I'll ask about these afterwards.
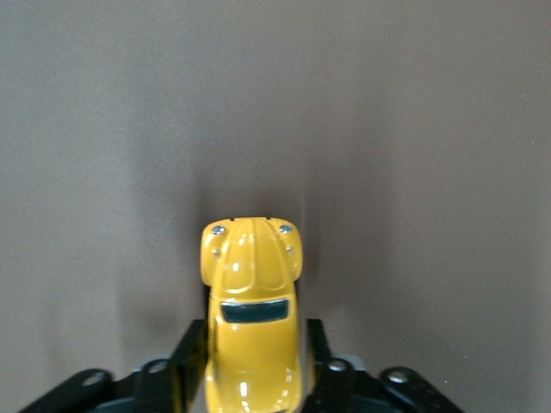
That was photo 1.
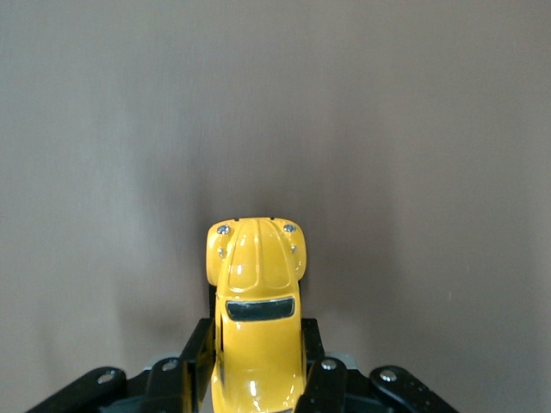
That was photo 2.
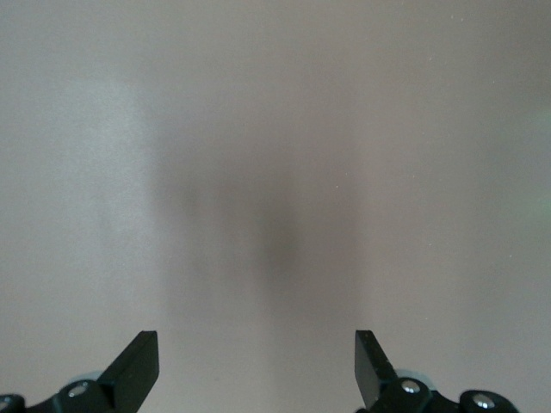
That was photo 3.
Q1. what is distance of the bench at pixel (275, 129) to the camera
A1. ~360 millimeters

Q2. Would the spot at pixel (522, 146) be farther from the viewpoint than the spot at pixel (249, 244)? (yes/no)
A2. yes

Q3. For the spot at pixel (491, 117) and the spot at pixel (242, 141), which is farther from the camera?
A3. the spot at pixel (491, 117)

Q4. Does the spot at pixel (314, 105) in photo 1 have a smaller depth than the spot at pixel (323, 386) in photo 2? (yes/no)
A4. no

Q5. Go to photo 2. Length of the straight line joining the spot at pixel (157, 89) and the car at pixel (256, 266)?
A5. ~98 millimeters

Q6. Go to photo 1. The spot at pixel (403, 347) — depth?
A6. ~181 millimeters

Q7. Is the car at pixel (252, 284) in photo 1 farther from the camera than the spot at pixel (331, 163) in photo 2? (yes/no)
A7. no

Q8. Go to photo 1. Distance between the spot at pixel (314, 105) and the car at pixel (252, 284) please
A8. ~92 millimeters

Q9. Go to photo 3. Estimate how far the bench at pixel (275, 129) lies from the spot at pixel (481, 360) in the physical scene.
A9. ~449 millimeters

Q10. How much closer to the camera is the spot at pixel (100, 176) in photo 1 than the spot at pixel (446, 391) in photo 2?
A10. 37 millimeters

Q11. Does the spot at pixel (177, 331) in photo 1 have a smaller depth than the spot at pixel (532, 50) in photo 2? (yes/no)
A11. yes

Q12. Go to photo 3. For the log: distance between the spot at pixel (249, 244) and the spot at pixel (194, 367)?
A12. ~146 millimeters

